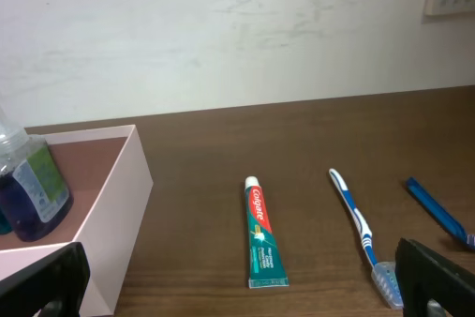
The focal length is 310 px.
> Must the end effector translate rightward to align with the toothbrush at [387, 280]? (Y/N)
Y
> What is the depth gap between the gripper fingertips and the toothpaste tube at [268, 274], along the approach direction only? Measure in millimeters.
128 mm.
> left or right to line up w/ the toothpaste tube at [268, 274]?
That's right.
